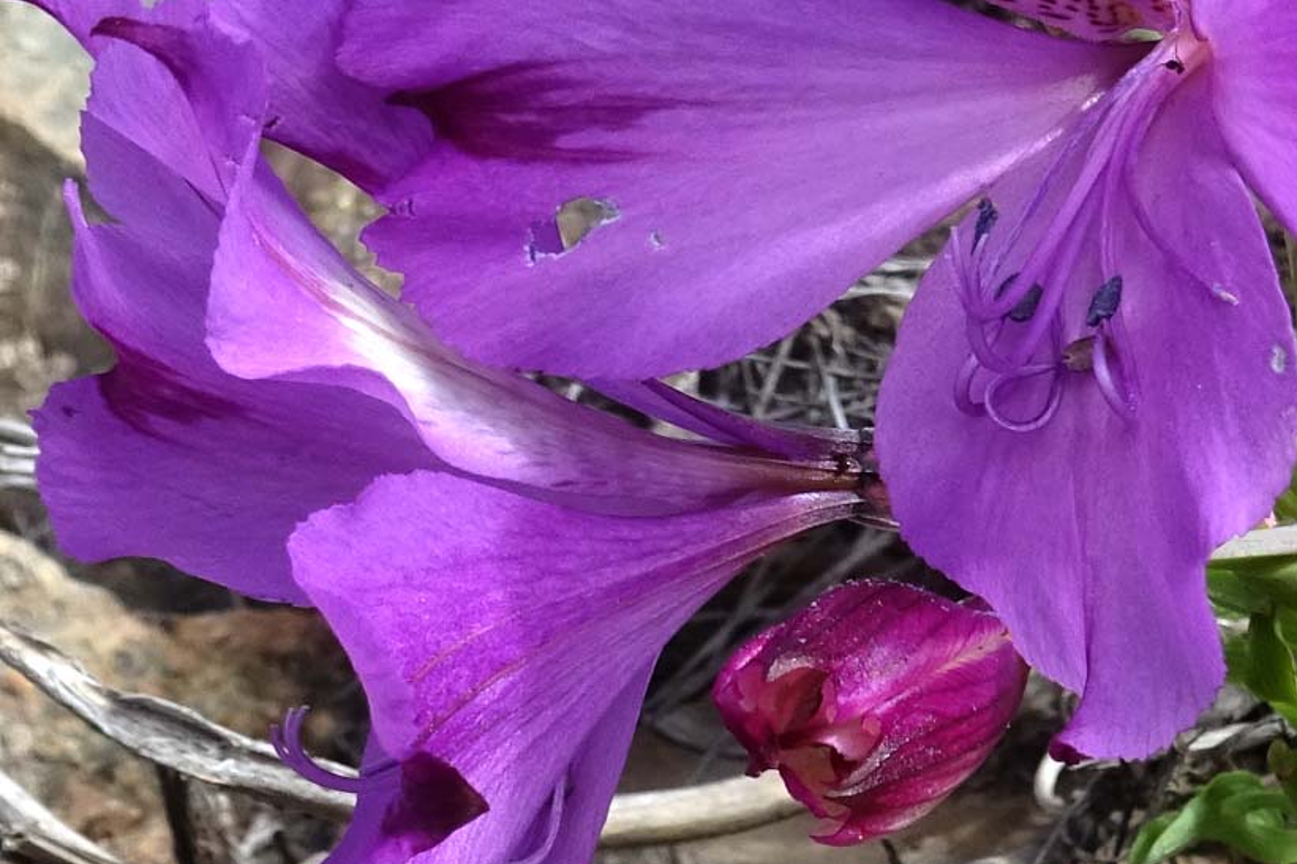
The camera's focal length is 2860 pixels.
Estimate depth: the purple petal at (673, 125). No need to be exact. Write numbers in words. Answer: one hundred fifty-two millimetres
